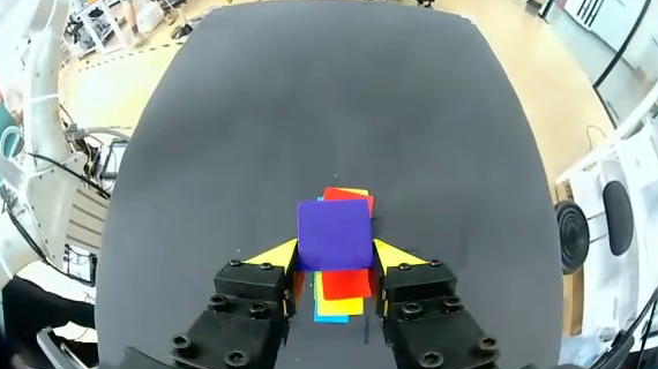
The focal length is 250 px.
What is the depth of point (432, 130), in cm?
31.8
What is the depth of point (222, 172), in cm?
27.4
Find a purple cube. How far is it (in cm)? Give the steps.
Pixel: (335, 236)
Opposite edges: (298, 236), (371, 234)
Span in the image = √((371 − 298)² + (236 − 234)²) = 73 px
Actual span ≈ 2.9 cm
Distance from the camera = focal length × actual span / span in the image = 250 × 2.9 / 73 = 9.9 cm
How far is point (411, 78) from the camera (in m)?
0.366
